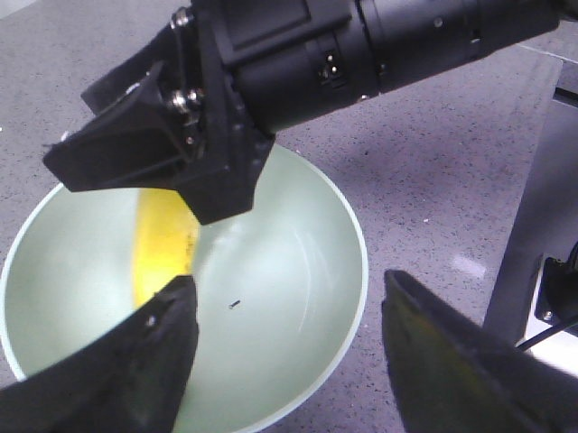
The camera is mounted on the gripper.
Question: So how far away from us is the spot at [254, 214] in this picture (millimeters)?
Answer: 343 millimeters or so.

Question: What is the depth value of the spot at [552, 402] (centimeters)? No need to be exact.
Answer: The depth is 6 centimeters.

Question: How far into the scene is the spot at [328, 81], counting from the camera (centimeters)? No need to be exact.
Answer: That's 18 centimeters.

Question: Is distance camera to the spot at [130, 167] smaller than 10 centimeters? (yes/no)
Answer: No

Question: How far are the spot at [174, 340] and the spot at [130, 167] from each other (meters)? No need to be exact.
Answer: Best guess: 0.11 meters.

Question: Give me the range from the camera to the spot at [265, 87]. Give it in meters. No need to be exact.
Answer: Looks like 0.18 meters.

